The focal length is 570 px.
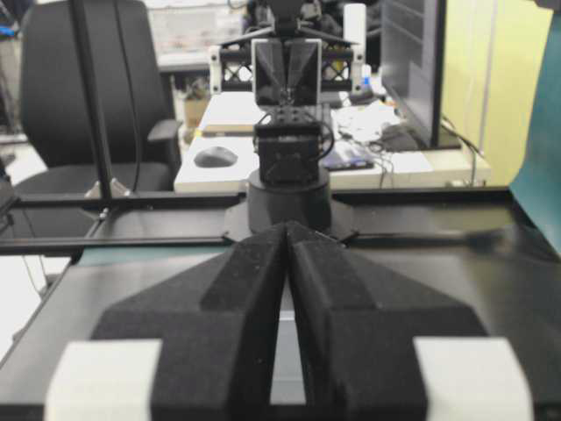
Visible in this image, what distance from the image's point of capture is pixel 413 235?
78.7 cm

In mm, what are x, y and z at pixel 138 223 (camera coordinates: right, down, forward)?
(-206, 7, 844)

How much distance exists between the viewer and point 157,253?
2.503 feet

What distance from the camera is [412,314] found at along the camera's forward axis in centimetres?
8.3

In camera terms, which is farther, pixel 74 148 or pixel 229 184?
pixel 74 148

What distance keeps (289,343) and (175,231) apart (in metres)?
0.33

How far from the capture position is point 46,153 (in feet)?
5.42

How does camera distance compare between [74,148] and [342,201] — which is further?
[74,148]

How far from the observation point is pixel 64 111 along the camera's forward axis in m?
1.58

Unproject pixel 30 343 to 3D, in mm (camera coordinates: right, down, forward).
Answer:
(-255, 129, 589)

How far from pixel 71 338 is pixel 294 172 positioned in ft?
1.02

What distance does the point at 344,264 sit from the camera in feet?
0.36

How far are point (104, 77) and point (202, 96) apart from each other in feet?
5.02

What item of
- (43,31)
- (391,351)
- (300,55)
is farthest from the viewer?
(43,31)

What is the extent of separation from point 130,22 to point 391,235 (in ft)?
3.67

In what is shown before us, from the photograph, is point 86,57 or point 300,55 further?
point 86,57

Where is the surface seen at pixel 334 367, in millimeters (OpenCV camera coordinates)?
(8, 20, 78)

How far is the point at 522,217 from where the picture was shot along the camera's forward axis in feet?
2.76

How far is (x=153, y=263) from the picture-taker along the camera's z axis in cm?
73.3

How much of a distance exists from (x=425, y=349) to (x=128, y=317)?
0.138ft

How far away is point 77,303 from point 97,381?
0.62m

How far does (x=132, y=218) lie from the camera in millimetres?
856

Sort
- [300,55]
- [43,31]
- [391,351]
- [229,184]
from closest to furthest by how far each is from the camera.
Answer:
[391,351], [300,55], [229,184], [43,31]
